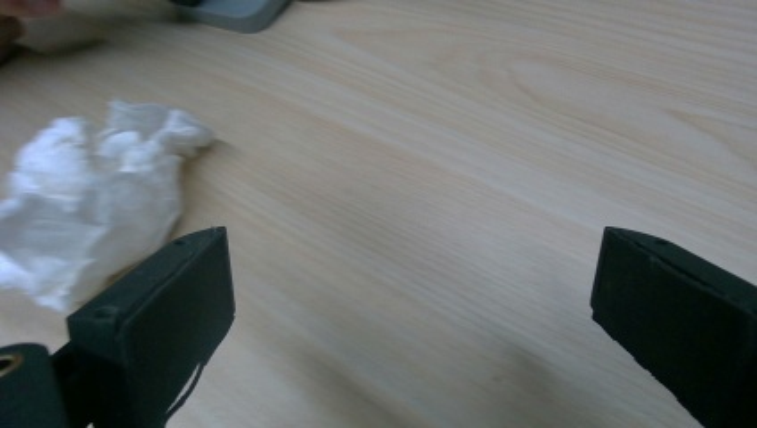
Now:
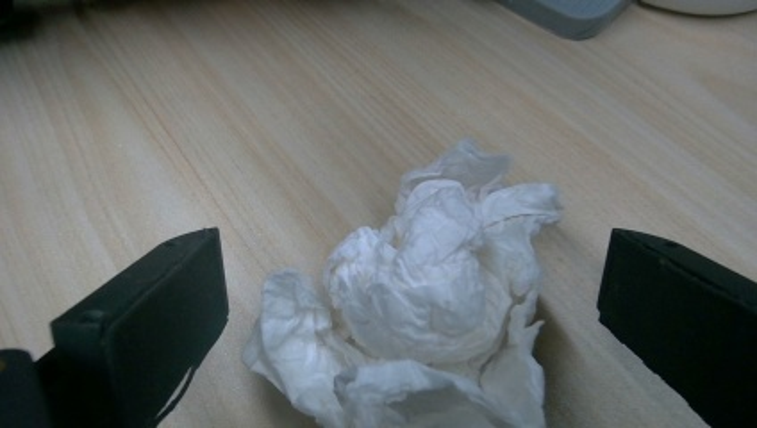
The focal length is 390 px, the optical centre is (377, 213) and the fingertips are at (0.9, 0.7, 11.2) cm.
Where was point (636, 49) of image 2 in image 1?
[298, 27]
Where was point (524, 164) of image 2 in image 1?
[210, 115]
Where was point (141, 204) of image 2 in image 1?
out of view
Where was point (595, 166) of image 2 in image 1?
[262, 104]
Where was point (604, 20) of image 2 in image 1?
[263, 15]
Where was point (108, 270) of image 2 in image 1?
out of view
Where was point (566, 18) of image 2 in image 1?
[232, 19]
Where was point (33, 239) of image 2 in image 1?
out of view
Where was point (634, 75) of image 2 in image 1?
[294, 43]
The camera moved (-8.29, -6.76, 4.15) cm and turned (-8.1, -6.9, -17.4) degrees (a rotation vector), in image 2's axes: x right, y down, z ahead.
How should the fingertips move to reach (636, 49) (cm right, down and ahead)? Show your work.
Match in image 1: (298, 27)
Lens distortion: small
With the camera's turn undone = (298, 27) rotated by (8.1, 6.9, 17.4) degrees = (413, -53)
Parallax in x = 413 - 636 = -223 px
Pixels from centre = 413 - 377 = 36 px
Depth = (focal length * move right - pixels from centre * move ahead) / parallax = (390 * (-8.29) - 36 * 4.15) / (-223) = (-3233.1 - 149.4) / (-223) = -3382.5 / (-223) = 15.2 cm
Right of the camera ≈ 10.2 cm
Down from the camera ≈ -6.5 cm
Offset = (right, down, depth) - fingertips = (10.2, -6.5, 15.2) - (0.9, 0.7, 11.2) = (9.3, -7.2, 4.0) cm
Would the fingertips close on that exact spot? no
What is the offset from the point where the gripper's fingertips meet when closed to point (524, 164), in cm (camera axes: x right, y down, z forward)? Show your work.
Match in image 1: (210, 115)
Lens distortion: small
With the camera's turn undone = (210, 115) rotated by (8.1, 6.9, 17.4) degrees = (300, 20)
Parallax in x = 300 - 524 = -224 px
Pixels from centre = 300 - 377 = -77 px
Depth = (focal length * move right - pixels from centre * move ahead) / parallax = (390 * (-8.29) - (-77) * 4.15) / (-224) = (-3233.1 - (-319.55)) / (-224) = -2913.55 / (-224) = 13.0 cm
Right of the camera = (x - centre x) * depth / focal length = (524 - 377) * 13.0 / 390 = 4.9 cm
Down from the camera = (y - centre y) * depth / focal length = (164 - 213) * 13.0 / 390 = -1.6 cm
Offset = (right, down, depth) - fingertips = (4.9, -1.6, 13.0) - (0.9, 0.7, 11.2) = (4.0, -2.3, 1.8) cm
Would the fingertips close on that exact spot? no
